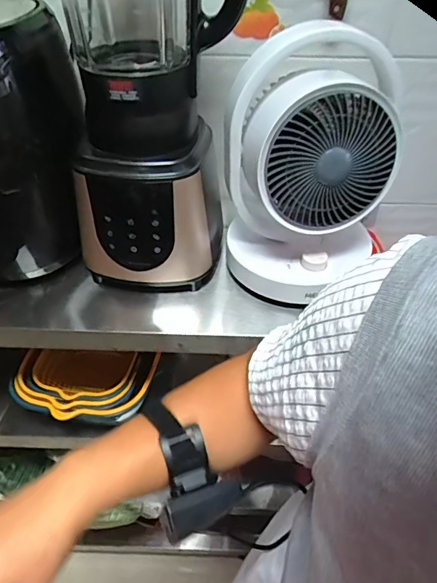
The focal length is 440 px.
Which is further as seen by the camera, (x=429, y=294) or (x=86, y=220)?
(x=86, y=220)

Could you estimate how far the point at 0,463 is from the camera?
3.143 ft

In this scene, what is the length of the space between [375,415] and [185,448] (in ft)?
0.709

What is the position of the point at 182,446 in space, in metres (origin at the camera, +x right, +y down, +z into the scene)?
(-0.031, 0.131, 0.372)

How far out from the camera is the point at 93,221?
565 mm

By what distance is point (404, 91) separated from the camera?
2.234 ft

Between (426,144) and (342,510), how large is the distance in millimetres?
686

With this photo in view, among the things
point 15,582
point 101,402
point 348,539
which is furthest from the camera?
point 101,402

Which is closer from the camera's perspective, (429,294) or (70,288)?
(429,294)

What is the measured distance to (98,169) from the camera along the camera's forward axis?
1.713ft

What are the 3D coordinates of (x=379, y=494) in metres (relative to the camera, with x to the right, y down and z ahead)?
(0.073, 0.092, 0.199)

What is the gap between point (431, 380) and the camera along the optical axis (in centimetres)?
18.3

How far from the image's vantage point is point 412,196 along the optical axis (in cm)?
80.5

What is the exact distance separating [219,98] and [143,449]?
0.551 metres

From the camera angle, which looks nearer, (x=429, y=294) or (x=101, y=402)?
(x=429, y=294)

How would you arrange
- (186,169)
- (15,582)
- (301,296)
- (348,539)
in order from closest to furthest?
1. (348,539)
2. (15,582)
3. (186,169)
4. (301,296)

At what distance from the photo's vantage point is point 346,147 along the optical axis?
0.499 metres

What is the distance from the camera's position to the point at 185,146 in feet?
1.832

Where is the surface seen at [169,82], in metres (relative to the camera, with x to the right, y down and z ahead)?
(-0.055, -0.237, 0.500)

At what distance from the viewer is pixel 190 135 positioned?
567 mm

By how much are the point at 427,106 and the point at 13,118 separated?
60.6cm

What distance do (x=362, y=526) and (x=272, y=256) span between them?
0.451 metres

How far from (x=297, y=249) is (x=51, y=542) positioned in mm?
461
